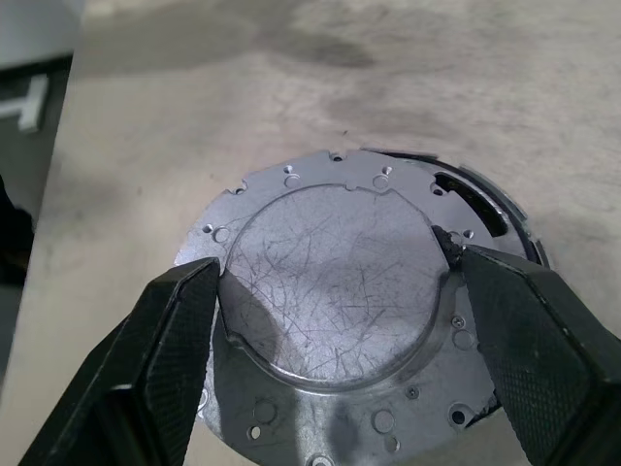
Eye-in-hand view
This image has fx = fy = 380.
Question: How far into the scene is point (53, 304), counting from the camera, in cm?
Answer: 14.6

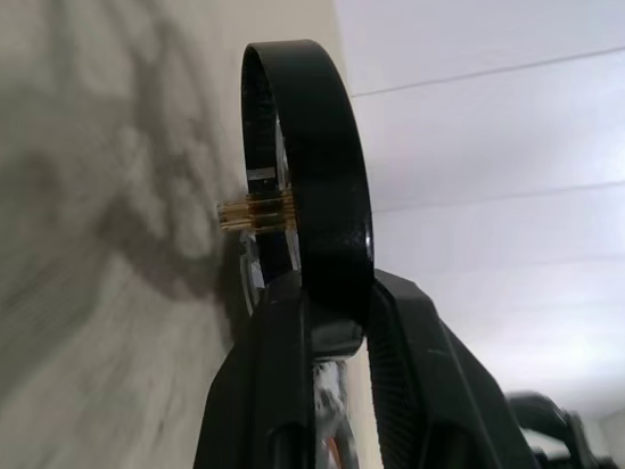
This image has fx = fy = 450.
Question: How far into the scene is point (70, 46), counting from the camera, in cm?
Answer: 9.6

